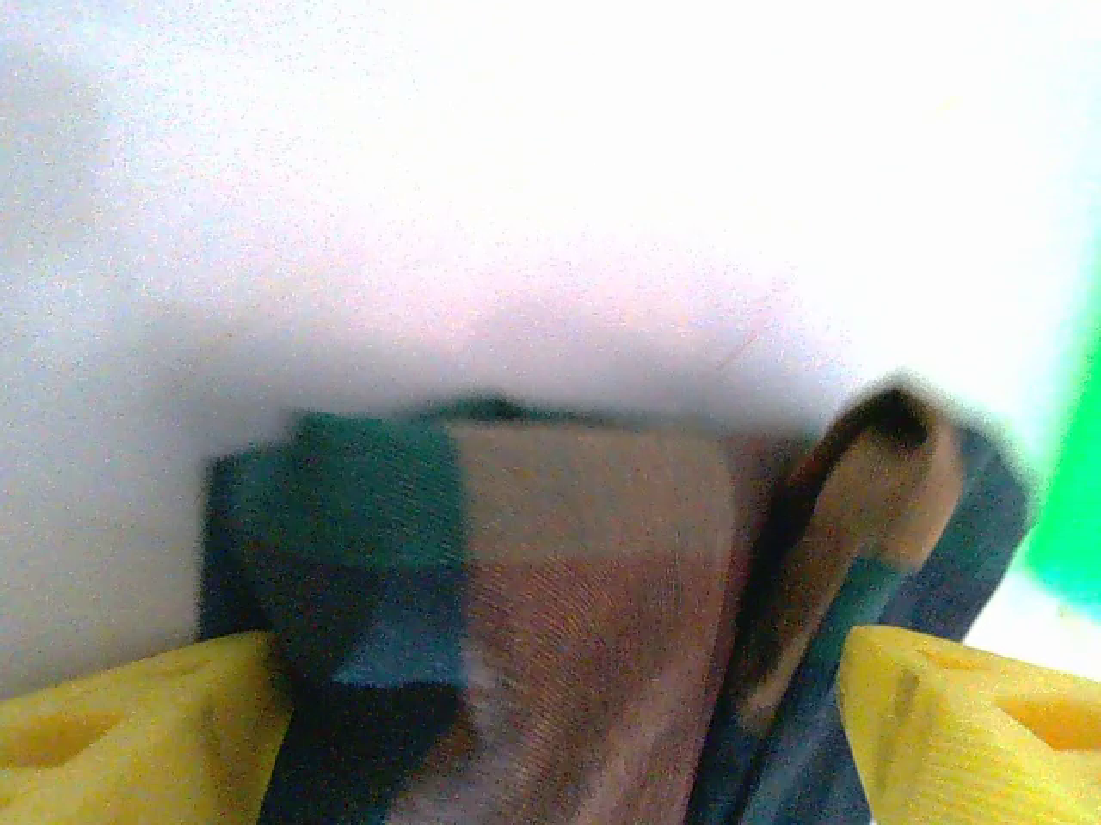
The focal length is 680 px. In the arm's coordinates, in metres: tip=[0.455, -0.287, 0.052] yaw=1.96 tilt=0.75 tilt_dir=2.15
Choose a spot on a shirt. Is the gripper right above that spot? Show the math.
Shirt: pixel (568, 569)
Spot straight below the gripper: (562, 663)
Gap right in the picture ≈ -0.003 m
Gap up in the picture ≈ 0.017 m
Picture right, in the arm's axes = (cos(yaw), sin(yaw)) = (cos(1.96), sin(1.96)) = (-0.379, 0.925)
Picture up, in the arm's axes = (-sin(yaw), cos(yaw)) = (-0.925, -0.379)
Move = gap right × picture right + gap up × picture up = -0.003 × (-0.379, 0.925) + 0.017 × (-0.925, -0.379) = (-0.015, -0.009) m
New position = tip + move = (0.455, -0.287) + (-0.015, -0.009) = (0.440, -0.296) m
Length of the move = √((-0.015)² + (-0.009)²) = 0.017 m
Lined up (within 0.02 m)? 0.017 < 0.02, so yes
